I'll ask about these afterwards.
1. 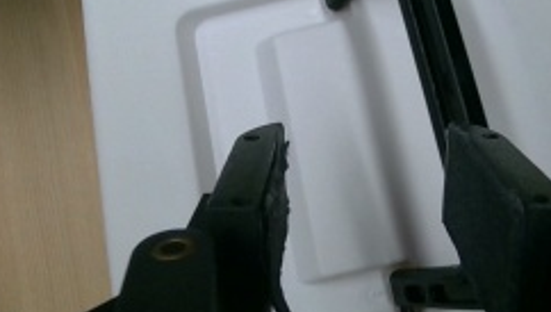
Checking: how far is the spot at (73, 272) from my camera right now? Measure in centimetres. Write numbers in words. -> Thirty-two centimetres
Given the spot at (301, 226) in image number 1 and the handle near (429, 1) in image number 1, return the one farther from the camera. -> The spot at (301, 226) in image number 1
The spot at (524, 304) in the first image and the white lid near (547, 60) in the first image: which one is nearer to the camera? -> The spot at (524, 304) in the first image
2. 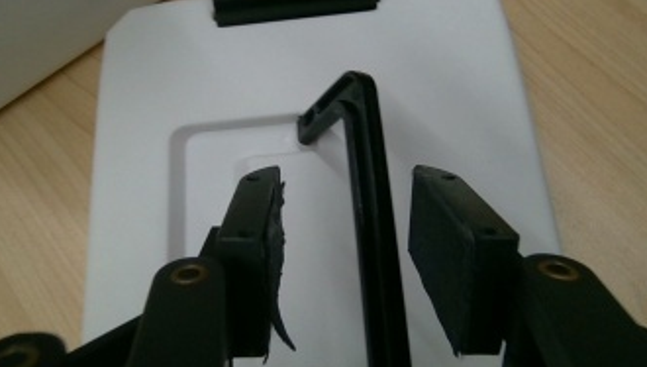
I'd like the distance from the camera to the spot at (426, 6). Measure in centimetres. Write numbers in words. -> Eighteen centimetres
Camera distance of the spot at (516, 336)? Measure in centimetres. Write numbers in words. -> Seven centimetres
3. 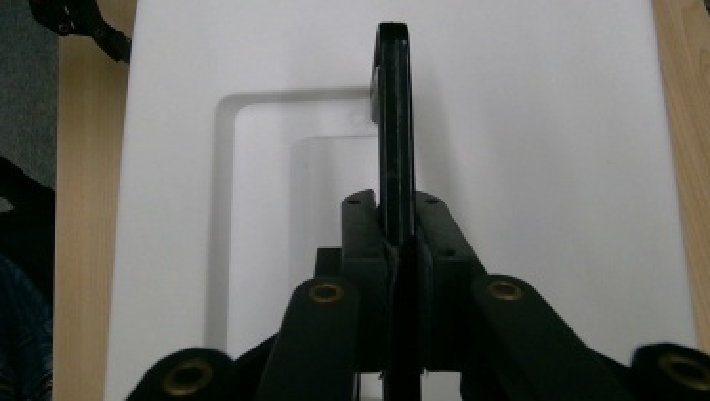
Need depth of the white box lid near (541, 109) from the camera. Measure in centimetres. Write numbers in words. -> Thirteen centimetres
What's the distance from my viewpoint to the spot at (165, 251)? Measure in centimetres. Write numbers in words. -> Twelve centimetres
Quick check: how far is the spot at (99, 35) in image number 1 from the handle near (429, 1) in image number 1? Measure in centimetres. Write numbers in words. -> Eleven centimetres
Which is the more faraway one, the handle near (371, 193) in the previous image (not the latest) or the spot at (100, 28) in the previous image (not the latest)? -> The spot at (100, 28) in the previous image (not the latest)
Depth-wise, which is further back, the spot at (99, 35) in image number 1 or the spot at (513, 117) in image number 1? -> The spot at (99, 35) in image number 1
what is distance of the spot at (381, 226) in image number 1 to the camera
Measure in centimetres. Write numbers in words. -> Fifteen centimetres
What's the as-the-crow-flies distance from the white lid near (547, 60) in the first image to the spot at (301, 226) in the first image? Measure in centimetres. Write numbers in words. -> Nine centimetres
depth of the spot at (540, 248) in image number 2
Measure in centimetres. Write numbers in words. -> Sixteen centimetres
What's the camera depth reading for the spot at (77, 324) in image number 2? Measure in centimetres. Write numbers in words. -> Eighteen centimetres
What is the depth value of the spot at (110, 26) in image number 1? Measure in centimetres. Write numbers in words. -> Eighteen centimetres
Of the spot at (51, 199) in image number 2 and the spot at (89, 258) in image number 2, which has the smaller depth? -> The spot at (89, 258) in image number 2
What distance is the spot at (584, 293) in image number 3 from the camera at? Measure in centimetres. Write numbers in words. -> Eleven centimetres
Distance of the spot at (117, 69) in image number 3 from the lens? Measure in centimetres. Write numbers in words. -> Thirty-seven centimetres
